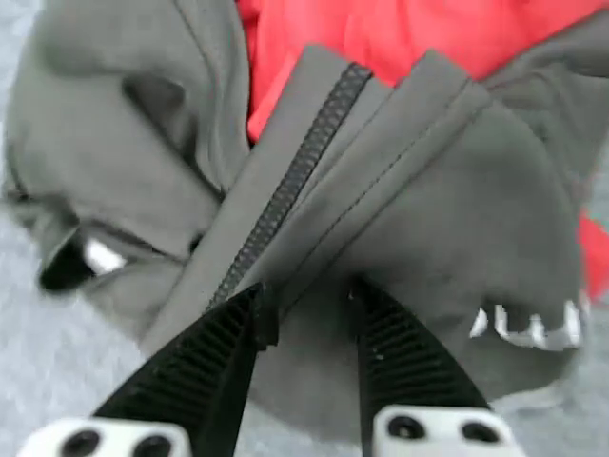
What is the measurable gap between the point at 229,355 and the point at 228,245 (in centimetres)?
5.3

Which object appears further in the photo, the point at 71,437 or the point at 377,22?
the point at 377,22

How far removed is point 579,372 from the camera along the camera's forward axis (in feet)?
0.626

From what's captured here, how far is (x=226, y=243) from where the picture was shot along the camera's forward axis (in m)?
0.145

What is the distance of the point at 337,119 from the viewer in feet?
0.430

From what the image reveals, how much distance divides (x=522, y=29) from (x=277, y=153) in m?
0.087

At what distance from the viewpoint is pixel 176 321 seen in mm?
154

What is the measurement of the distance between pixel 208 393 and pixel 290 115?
0.274ft

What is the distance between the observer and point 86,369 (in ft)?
0.631

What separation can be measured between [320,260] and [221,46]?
7.4cm

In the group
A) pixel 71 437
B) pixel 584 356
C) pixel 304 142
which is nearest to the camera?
pixel 71 437

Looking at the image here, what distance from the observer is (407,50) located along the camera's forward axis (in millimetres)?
138

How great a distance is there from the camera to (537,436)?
0.207 meters

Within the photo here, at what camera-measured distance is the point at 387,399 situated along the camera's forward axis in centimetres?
8.2

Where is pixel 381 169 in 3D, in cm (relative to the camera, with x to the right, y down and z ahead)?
(2.7, -1.6, 12.9)

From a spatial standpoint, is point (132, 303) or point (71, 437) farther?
point (132, 303)

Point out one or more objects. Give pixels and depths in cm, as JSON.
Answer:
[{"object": "zipper", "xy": [303, 171], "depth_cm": 13.6}]

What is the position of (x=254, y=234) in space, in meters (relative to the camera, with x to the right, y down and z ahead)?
(-0.012, 0.004, 0.143)
